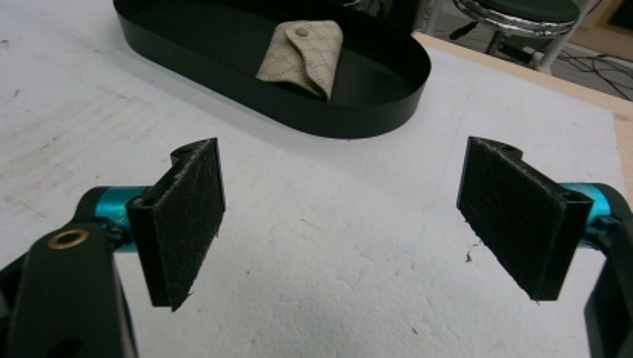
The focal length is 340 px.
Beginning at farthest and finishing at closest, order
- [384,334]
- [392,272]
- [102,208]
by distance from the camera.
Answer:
[392,272]
[384,334]
[102,208]

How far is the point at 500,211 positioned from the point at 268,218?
0.128m

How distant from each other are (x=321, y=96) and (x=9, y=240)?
0.665ft

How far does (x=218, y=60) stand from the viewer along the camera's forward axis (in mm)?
295

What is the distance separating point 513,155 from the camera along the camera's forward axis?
9.4cm

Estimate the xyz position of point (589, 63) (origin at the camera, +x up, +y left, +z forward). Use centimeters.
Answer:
(65.2, -154.0, 187.7)

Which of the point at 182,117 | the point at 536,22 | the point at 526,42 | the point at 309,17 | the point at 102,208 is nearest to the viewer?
the point at 102,208

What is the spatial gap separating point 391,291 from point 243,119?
0.157m

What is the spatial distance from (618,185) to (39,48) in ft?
1.548

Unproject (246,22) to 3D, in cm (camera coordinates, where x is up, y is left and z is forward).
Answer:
(16.6, 7.4, 35.0)

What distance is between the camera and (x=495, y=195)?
95 mm

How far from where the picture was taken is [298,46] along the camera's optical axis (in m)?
0.259

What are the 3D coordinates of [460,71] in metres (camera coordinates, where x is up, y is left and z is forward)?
(0.108, -0.145, 0.335)

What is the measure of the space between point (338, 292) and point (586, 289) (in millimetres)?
138

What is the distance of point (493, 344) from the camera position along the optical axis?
0.525 ft

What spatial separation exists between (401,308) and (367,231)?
46 mm

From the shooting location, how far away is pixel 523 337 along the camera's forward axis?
0.164 m

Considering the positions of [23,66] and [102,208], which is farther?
[23,66]

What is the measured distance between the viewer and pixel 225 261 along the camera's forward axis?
0.568 feet

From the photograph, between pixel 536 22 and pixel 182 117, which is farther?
pixel 536 22

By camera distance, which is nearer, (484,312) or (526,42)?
(484,312)

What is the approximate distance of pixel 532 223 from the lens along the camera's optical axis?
81 mm

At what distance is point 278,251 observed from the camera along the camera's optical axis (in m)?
0.180
